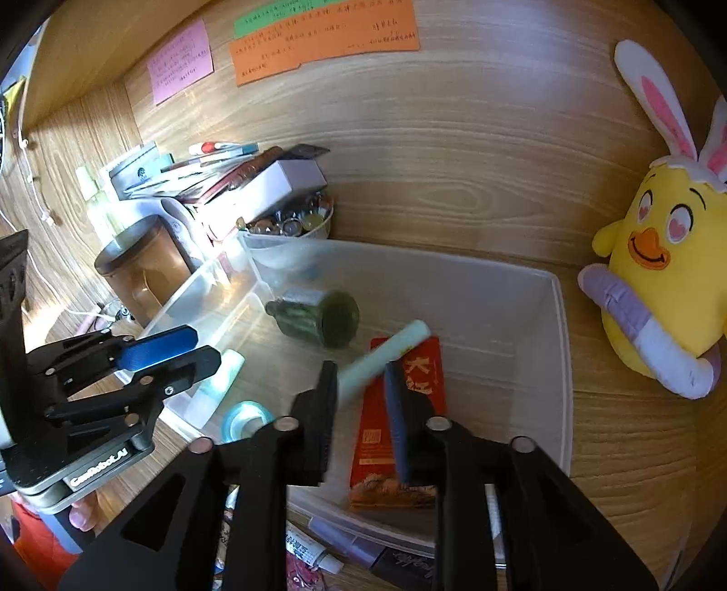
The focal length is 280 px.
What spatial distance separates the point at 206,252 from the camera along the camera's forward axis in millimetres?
275

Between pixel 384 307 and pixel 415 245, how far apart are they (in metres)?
0.122

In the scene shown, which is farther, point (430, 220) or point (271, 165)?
point (430, 220)

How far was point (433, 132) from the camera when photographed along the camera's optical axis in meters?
0.220

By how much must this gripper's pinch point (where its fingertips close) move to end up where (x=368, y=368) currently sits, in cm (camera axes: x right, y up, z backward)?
(0.5, -0.8, -5.7)

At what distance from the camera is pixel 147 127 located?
0.981 ft

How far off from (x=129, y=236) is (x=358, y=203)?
0.257 m

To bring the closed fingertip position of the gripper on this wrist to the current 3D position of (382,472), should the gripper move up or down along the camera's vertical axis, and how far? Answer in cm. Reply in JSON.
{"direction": "down", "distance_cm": 5.1}

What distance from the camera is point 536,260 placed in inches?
10.41

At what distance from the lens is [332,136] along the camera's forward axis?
0.839 feet

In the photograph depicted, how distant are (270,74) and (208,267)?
216 mm

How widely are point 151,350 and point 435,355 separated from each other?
19.2cm

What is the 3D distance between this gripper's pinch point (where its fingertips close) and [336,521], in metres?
0.067

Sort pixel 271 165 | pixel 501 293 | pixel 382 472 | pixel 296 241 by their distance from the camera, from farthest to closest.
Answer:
pixel 271 165
pixel 296 241
pixel 501 293
pixel 382 472

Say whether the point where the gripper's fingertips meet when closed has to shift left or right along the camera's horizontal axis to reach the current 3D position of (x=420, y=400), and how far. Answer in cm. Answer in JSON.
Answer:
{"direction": "right", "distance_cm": 2.0}

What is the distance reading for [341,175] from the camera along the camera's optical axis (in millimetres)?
285

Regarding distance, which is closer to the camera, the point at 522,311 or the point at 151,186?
the point at 522,311

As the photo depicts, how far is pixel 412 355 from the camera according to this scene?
198 millimetres

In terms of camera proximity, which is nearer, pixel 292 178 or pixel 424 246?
pixel 292 178

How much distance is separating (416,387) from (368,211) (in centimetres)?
20.5

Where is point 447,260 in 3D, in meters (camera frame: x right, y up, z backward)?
(0.056, 0.026, -0.170)

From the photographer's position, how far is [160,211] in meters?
0.224

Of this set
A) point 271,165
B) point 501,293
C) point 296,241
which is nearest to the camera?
point 501,293

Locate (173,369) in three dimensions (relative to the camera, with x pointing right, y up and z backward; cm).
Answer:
(-9.5, -3.4, -11.8)

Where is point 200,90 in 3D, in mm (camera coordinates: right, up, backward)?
(-205, 274, -242)

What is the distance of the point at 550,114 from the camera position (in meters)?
0.159

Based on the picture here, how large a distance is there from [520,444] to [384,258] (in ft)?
0.482
